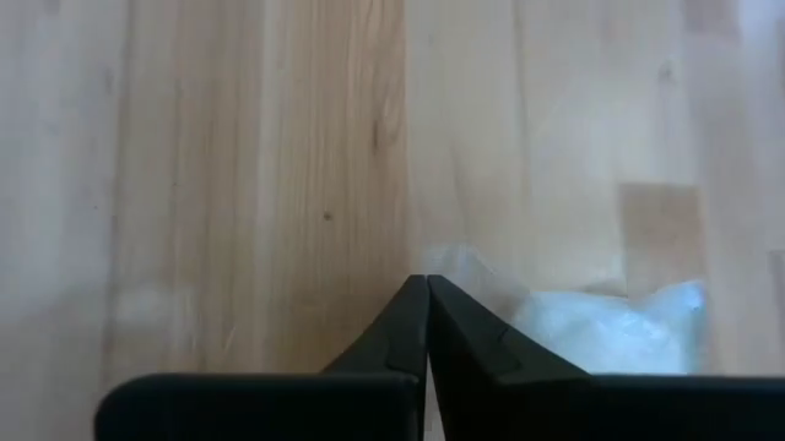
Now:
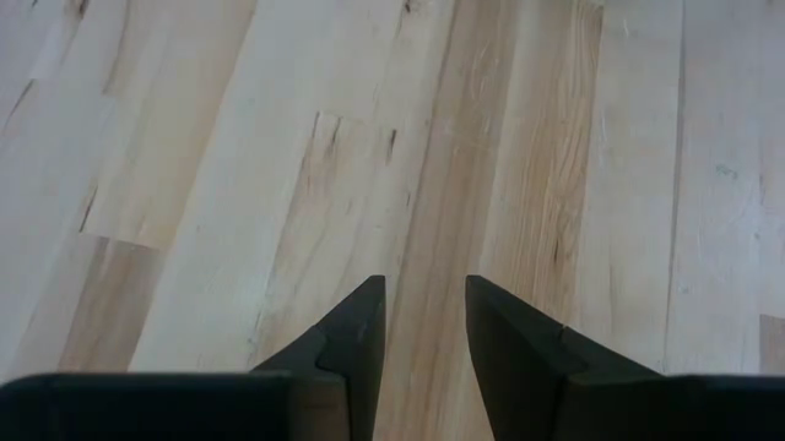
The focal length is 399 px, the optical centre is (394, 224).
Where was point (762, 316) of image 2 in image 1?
[620, 185]
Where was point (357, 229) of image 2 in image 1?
out of view
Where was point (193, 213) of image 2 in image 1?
out of view
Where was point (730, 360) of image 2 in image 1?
[593, 241]
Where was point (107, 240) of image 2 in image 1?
out of view
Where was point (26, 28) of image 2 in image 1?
out of view
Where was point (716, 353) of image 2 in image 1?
[579, 236]
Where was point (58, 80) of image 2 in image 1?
out of view
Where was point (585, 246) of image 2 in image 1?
[415, 123]
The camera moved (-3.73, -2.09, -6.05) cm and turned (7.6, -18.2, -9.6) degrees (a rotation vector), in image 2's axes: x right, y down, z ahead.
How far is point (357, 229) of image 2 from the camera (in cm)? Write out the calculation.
Match in image 1: out of view, so can't triangulate
Depth by eye ≈ 17.6 cm
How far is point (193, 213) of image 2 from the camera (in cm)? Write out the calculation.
Match in image 1: out of view, so can't triangulate
Depth by eye ≈ 17.2 cm
